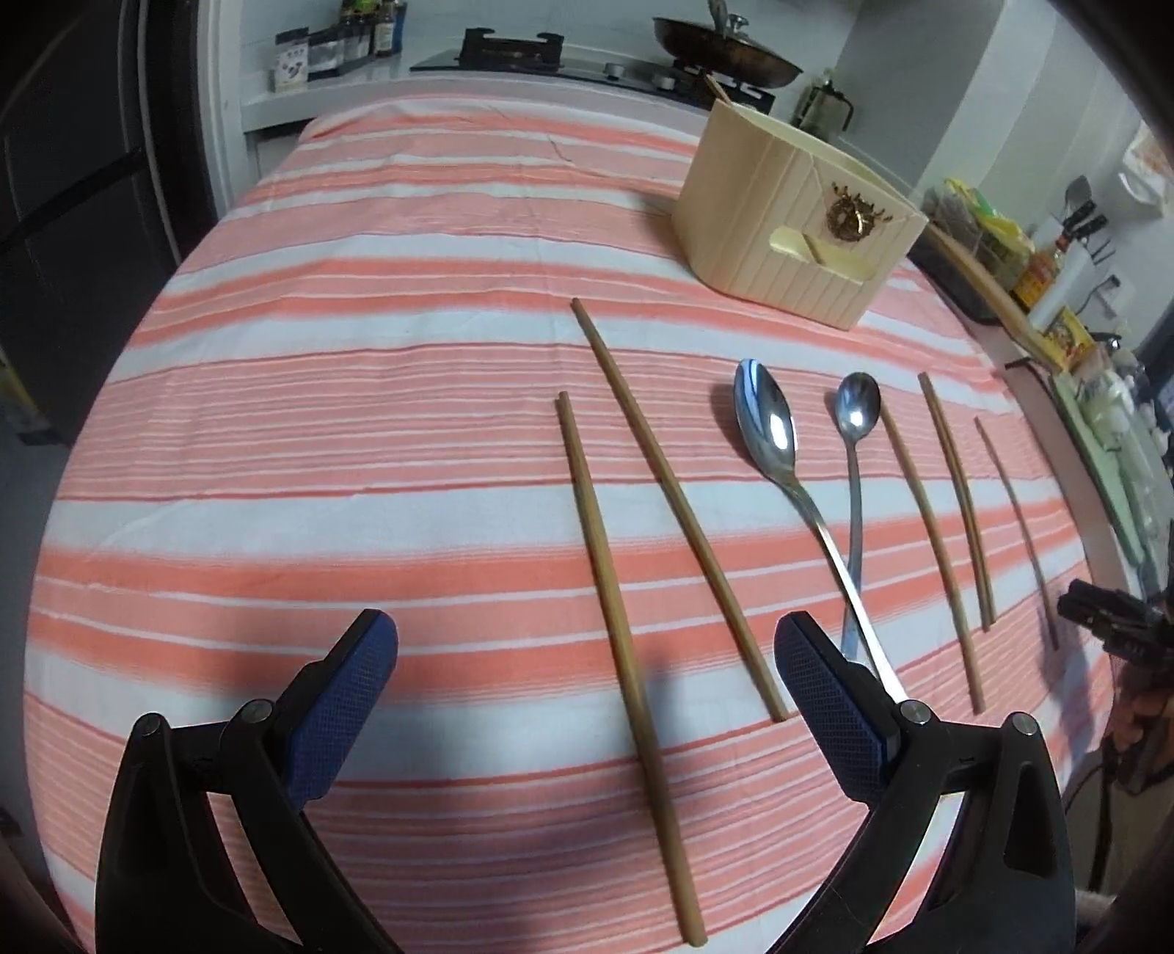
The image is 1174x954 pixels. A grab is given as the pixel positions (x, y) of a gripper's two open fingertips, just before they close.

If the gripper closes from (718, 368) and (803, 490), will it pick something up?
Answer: No

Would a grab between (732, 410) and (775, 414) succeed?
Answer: No

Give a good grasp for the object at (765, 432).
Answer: [[710, 416], [801, 431]]

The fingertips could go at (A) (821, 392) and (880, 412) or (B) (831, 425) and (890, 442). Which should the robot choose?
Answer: A

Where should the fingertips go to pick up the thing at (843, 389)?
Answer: [[823, 383], [884, 430]]

